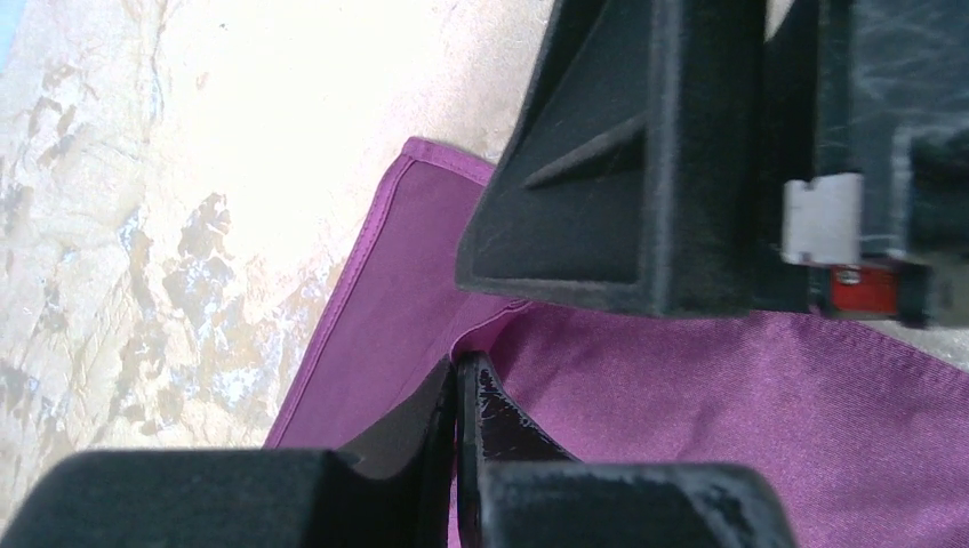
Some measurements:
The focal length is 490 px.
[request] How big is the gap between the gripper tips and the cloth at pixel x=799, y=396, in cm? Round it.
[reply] Estimated at 11 cm.
